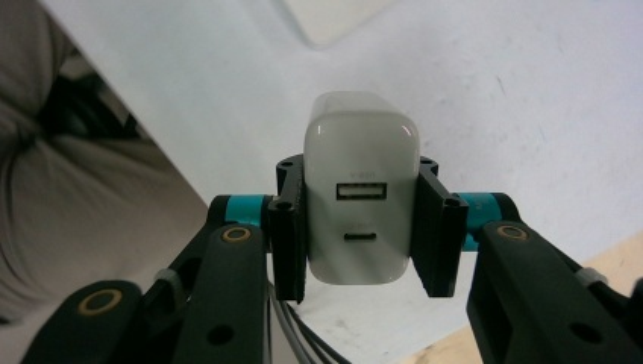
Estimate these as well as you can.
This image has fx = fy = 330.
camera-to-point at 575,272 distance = 2.7 inches.
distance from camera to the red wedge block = No red wedge block visible.
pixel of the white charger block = 361,188
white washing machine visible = 0.
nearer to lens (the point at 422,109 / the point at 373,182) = The point at 373,182.
